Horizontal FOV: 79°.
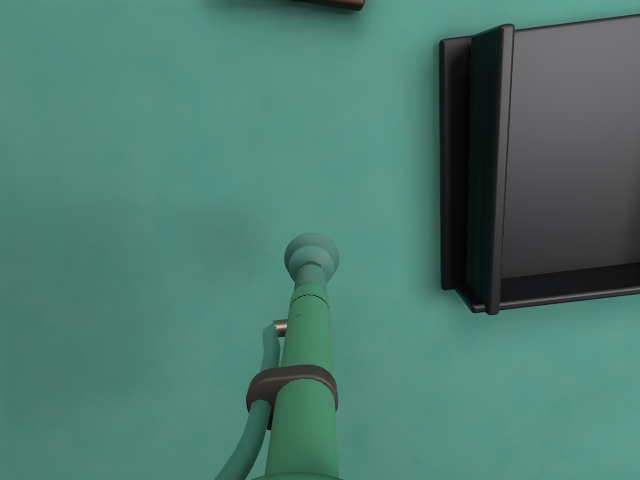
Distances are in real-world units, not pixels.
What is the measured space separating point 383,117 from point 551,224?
6.54 inches

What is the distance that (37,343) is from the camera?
355 millimetres

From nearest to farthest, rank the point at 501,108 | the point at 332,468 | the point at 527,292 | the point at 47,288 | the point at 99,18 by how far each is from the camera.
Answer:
1. the point at 332,468
2. the point at 501,108
3. the point at 99,18
4. the point at 527,292
5. the point at 47,288

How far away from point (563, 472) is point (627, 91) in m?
0.403

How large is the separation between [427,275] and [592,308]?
0.162 metres

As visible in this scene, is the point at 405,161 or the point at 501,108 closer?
the point at 501,108

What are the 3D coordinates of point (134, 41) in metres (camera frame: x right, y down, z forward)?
(-0.130, -0.139, 0.270)

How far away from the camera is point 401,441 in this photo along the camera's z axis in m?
0.411

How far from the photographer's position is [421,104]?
0.290 meters

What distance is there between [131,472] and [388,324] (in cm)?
32.2

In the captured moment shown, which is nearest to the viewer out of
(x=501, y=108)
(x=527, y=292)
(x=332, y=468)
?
(x=332, y=468)

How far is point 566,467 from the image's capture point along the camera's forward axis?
0.431 m

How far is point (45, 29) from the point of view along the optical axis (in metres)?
0.266

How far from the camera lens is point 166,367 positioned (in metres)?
0.369

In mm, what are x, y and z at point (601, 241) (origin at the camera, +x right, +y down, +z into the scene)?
(238, 1, 326)

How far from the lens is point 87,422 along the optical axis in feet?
1.278

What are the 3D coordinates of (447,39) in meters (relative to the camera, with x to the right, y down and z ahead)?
(0.089, -0.140, 0.269)

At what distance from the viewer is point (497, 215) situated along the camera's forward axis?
0.877ft

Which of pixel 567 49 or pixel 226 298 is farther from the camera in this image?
pixel 226 298

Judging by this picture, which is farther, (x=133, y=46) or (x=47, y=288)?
(x=47, y=288)

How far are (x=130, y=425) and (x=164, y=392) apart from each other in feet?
0.188

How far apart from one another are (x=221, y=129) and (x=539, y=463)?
1.571 ft

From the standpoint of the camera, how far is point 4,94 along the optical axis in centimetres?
28.0
